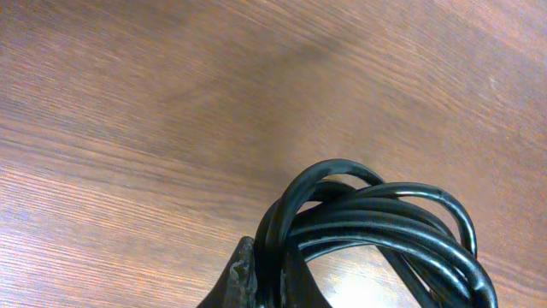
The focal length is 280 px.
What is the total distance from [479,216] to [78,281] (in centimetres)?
39.7

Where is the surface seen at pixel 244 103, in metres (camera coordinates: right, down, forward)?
(-0.025, -0.044, 0.241)

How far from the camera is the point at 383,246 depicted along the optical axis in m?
0.113

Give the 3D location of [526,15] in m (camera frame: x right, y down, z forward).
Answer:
(0.304, -0.167, 0.332)

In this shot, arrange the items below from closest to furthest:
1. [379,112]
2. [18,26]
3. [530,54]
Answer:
1. [18,26]
2. [379,112]
3. [530,54]

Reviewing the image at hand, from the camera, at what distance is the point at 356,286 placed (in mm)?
271

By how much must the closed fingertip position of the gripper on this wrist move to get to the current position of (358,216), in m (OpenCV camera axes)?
(0.032, -0.011, 0.005)

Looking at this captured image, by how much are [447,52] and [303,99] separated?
0.179 metres

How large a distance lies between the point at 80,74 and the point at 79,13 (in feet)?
0.153

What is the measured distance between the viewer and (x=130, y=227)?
0.217 meters

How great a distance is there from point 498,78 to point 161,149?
0.376 metres

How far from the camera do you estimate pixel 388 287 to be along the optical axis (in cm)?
28.1

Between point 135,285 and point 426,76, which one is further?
point 426,76

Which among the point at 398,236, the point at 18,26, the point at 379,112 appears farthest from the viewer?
the point at 379,112

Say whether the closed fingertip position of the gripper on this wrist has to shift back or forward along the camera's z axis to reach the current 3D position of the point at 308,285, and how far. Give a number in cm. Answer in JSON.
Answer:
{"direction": "back", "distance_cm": 3.2}

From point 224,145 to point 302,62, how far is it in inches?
4.14

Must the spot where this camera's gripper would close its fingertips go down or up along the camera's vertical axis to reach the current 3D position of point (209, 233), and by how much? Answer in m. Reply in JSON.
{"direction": "down", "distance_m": 0.032}

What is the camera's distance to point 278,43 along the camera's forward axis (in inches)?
9.82

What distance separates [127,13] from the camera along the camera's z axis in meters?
0.216

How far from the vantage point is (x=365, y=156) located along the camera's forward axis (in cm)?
27.3

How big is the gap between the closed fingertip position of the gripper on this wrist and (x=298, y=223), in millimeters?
14

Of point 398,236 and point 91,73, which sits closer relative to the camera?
point 398,236

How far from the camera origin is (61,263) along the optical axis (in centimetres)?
20.5

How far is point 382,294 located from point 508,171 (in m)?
0.213

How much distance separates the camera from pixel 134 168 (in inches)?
8.59

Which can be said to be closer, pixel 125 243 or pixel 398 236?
pixel 398 236

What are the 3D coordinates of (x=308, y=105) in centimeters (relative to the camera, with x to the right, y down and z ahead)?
(3.2, -4.5, 25.7)
